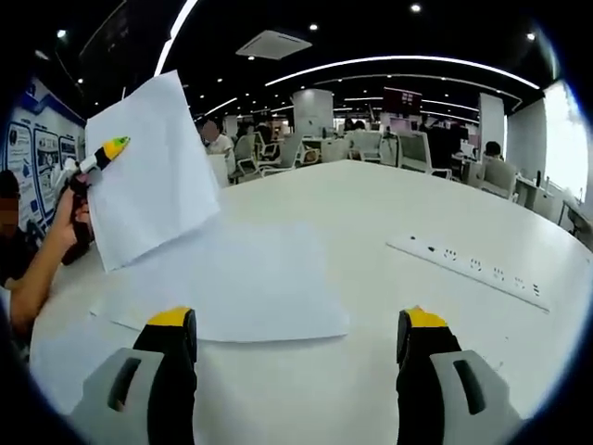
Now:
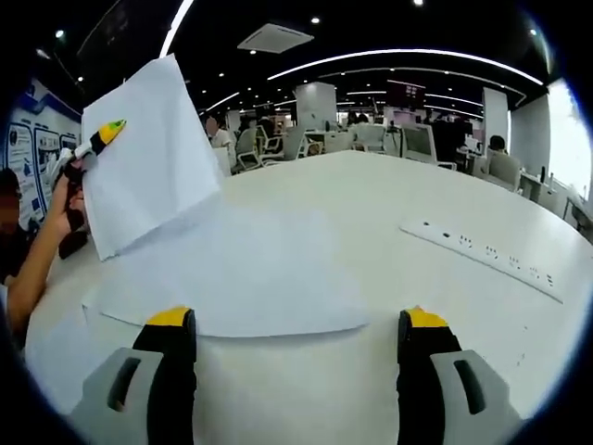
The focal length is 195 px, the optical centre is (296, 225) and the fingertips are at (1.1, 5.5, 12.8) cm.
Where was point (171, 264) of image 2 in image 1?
[175, 276]
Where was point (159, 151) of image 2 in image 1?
[163, 169]
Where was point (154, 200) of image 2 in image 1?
[158, 217]
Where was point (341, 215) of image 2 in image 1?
[333, 230]
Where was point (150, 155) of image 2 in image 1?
[154, 173]
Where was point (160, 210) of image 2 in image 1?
[164, 226]
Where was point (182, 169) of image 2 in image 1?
[184, 187]
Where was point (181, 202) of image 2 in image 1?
[183, 220]
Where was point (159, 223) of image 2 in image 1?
[164, 240]
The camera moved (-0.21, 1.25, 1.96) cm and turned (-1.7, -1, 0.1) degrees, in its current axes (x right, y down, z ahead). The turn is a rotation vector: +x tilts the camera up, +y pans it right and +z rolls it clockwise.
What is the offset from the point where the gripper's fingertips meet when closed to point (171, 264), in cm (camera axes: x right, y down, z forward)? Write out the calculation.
In image 1: (175, 276)
Lens distortion: too large to triangulate
Estimated depth: about 17.6 cm
Right of the camera: about -13.4 cm
Down from the camera: about 4.3 cm
From the fingertips = (right, down, depth) - fingertips = (-13.4, 4.3, 17.6) - (1.1, 5.5, 12.8) = (-14.5, -1.2, 4.8) cm
Between the fingers? no
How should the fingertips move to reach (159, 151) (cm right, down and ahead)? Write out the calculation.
In image 1: (163, 169)
Lens distortion: too large to triangulate
Estimated depth: about 19.9 cm
Right of the camera: about -18.2 cm
Down from the camera: about -9.8 cm
From the fingertips = (right, down, depth) - fingertips = (-18.2, -9.8, 19.9) - (1.1, 5.5, 12.8) = (-19.3, -15.3, 7.1) cm
Between the fingers? no
